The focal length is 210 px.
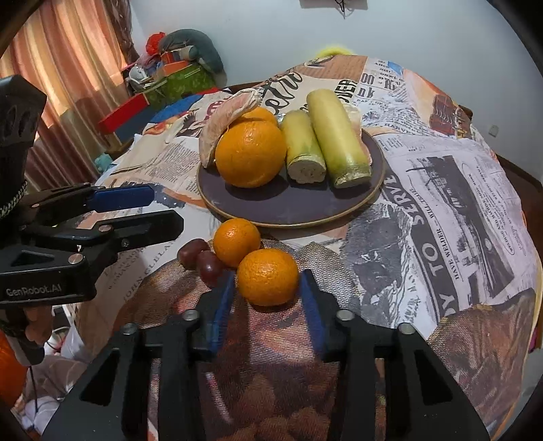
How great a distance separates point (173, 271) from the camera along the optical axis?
150mm

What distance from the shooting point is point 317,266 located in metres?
0.136

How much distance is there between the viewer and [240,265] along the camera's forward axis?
4.79 inches

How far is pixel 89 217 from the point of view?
25.4 centimetres

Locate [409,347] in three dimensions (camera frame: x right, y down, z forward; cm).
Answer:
(5.0, 4.3, 5.1)

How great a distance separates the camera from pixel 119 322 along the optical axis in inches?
4.84

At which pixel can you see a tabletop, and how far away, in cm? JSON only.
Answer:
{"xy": [441, 203], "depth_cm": 14.3}

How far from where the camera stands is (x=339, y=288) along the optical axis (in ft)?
0.403

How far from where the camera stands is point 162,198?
21.4 centimetres

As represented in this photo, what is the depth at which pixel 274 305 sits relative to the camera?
12.4cm

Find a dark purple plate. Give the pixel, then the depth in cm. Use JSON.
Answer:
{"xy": [291, 207], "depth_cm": 17.5}

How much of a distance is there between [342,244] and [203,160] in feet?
0.517

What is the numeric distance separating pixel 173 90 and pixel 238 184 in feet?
4.877

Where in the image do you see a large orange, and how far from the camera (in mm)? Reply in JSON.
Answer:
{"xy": [251, 154], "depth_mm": 158}

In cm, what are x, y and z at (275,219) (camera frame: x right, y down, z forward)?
(0.7, -0.4, 15.9)

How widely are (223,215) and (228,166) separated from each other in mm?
42

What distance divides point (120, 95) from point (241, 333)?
195.0 cm

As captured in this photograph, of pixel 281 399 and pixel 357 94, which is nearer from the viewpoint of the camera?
pixel 281 399

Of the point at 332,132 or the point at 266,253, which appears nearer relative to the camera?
the point at 266,253

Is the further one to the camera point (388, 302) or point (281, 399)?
point (388, 302)
